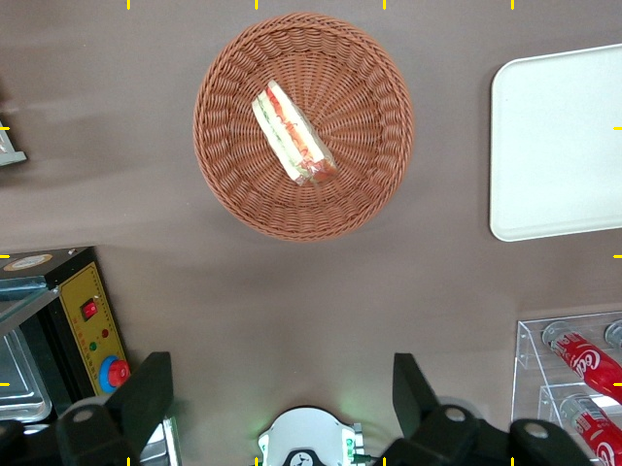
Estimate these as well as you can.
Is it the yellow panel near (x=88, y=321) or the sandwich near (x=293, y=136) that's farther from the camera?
yellow panel

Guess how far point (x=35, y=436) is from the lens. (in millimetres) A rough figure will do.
106

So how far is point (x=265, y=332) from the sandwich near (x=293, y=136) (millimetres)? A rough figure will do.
361

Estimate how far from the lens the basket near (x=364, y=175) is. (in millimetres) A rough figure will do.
557

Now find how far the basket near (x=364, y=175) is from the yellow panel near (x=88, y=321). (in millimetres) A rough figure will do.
480

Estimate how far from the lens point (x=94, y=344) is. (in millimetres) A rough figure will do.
593

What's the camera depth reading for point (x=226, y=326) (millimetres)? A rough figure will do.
660

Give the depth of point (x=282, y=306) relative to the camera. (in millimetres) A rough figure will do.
646

